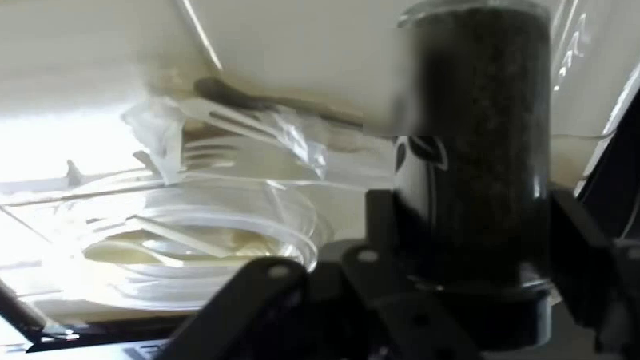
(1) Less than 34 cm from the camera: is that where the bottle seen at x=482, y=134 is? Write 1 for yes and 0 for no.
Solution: 1
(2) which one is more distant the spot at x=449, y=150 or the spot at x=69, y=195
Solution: the spot at x=69, y=195
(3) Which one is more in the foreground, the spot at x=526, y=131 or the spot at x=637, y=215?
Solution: the spot at x=526, y=131
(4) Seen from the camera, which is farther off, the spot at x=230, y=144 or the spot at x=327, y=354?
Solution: the spot at x=230, y=144
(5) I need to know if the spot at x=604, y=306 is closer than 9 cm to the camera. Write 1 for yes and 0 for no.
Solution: 0
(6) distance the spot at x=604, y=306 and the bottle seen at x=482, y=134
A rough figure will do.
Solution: 5 cm
